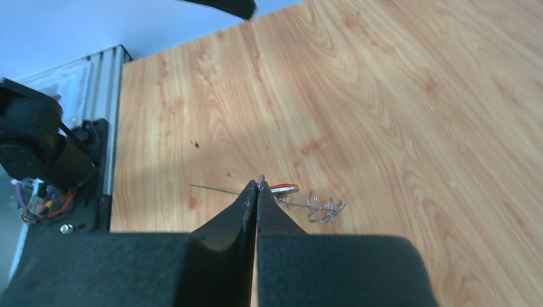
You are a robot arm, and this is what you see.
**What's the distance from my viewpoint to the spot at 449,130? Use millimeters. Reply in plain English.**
Relative to the camera, the spot at 449,130 sits at a depth of 330 millimeters.

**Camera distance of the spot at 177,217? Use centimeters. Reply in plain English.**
The depth of the spot at 177,217 is 34.4 centimeters.

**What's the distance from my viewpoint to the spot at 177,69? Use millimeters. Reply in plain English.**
Measured from the camera, the spot at 177,69 is 497 millimeters away.

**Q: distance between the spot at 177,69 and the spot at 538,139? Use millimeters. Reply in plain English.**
The estimated distance from the spot at 538,139 to the spot at 177,69 is 520 millimeters.

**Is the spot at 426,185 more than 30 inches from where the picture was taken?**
No.

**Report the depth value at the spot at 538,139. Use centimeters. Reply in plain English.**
From the viewpoint of this photo, the spot at 538,139 is 30.3 centimeters away.

